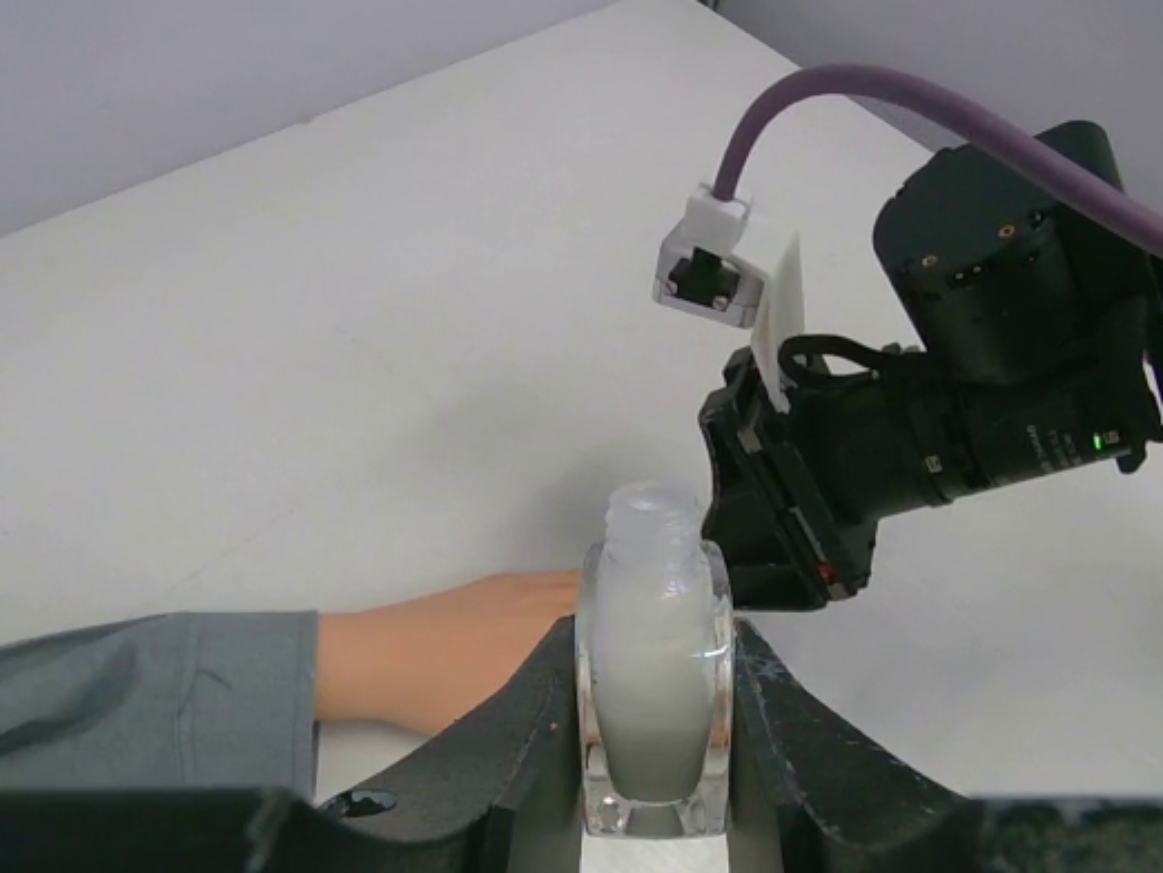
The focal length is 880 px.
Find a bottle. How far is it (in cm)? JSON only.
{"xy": [653, 606], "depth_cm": 11.5}
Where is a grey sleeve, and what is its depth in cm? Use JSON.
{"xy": [188, 700], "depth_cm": 33.2}
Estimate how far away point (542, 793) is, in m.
0.087
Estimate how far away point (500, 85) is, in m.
0.672
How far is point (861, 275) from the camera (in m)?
0.635
